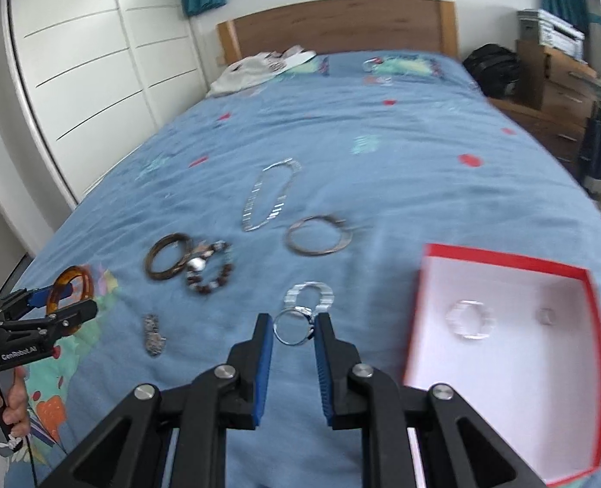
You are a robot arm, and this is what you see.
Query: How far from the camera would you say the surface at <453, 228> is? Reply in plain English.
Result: Close to 28 centimeters.
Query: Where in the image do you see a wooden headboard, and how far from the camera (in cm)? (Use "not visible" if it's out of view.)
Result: <335, 25>, 121 centimeters
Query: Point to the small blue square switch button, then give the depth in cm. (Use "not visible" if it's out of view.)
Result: not visible
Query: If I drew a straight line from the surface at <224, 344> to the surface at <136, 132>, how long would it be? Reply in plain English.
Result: It's about 147 centimeters.
